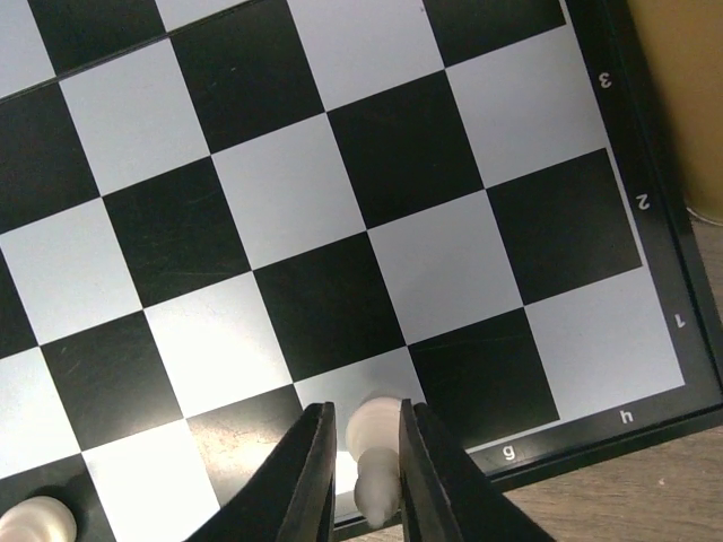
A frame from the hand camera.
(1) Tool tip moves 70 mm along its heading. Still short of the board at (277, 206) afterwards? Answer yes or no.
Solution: no
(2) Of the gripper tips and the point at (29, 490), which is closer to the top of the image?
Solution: the gripper tips
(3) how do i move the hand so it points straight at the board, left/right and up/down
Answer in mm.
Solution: left: 23 mm and up: 39 mm
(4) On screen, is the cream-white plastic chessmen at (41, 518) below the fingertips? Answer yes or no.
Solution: yes
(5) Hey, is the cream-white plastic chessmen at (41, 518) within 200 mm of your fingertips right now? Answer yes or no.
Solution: yes
